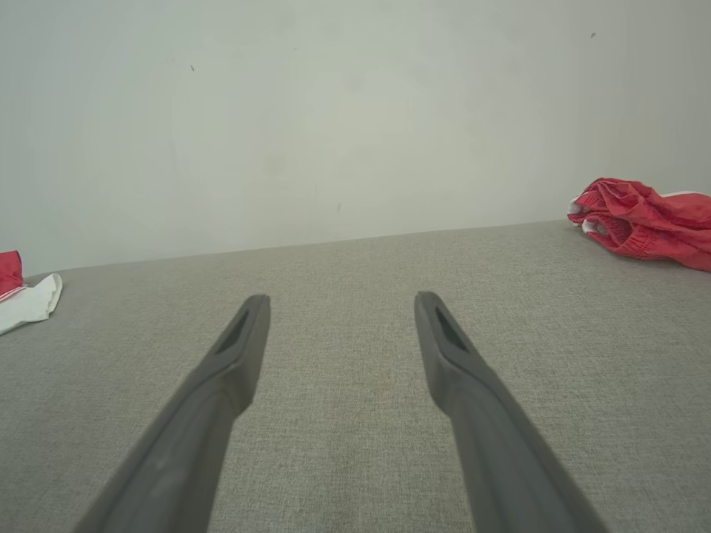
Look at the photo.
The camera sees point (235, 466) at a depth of 20.0 centimeters.
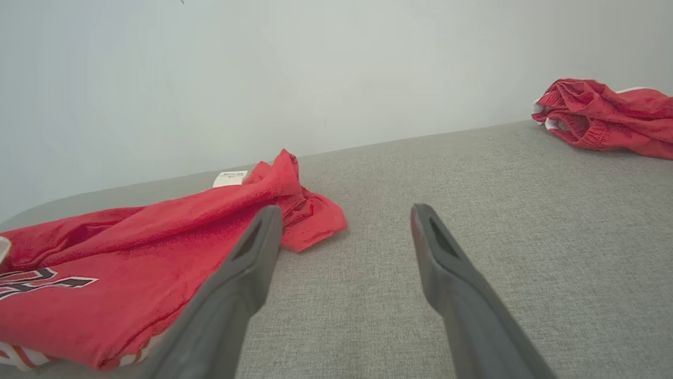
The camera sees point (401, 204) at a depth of 29.6 centimeters.
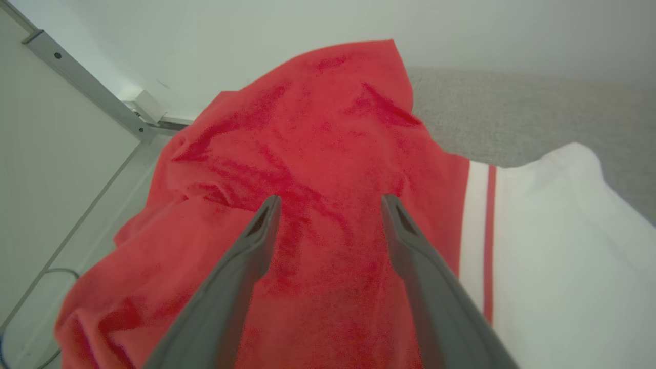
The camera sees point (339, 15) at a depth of 32.5 centimeters.
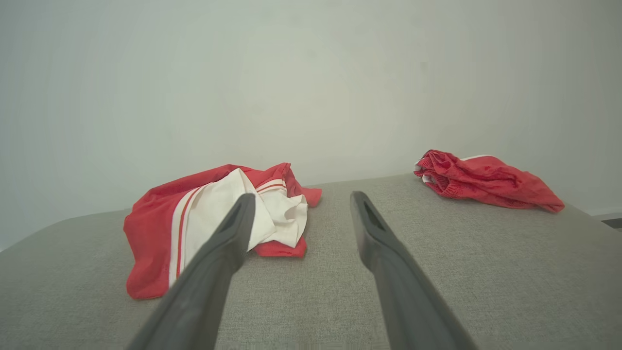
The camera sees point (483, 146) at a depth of 60.0 centimeters.
